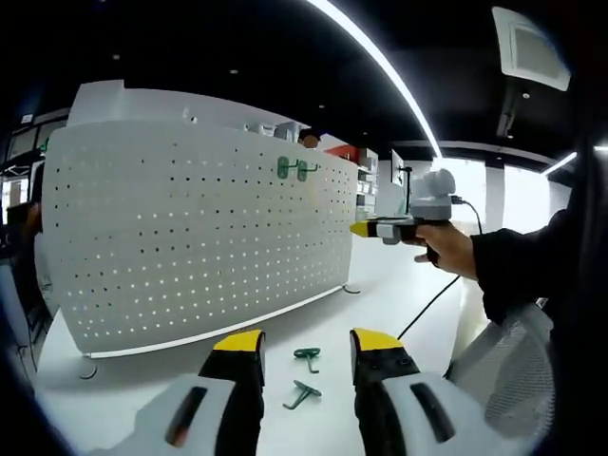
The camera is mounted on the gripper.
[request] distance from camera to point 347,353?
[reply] 306 mm
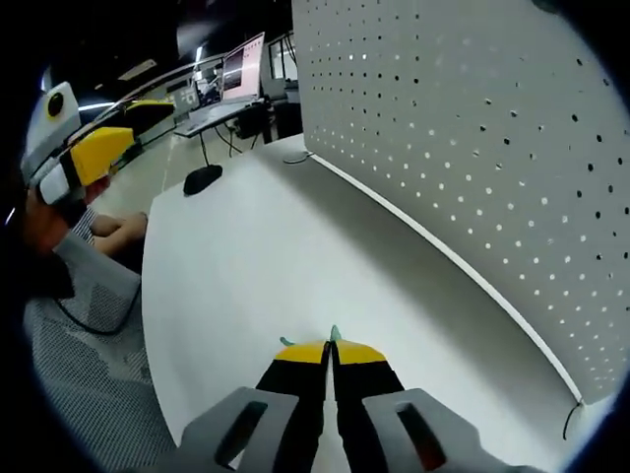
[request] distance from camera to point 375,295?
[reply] 200 mm
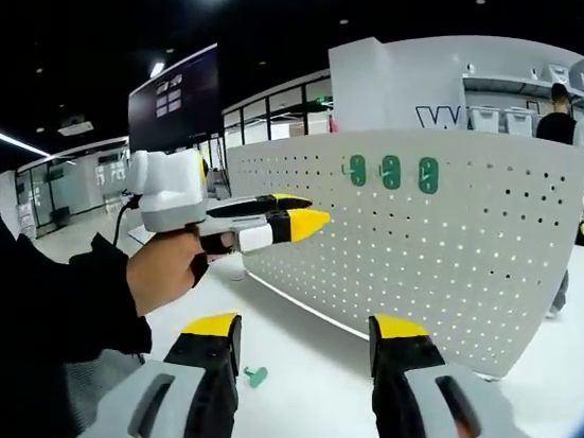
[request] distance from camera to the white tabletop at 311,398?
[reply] 267 mm
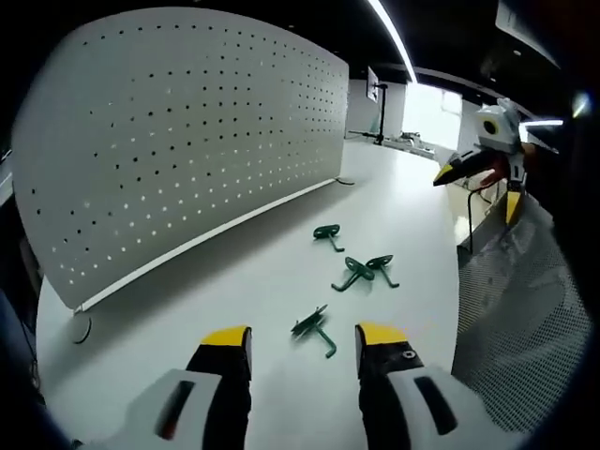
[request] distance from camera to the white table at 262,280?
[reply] 231 mm
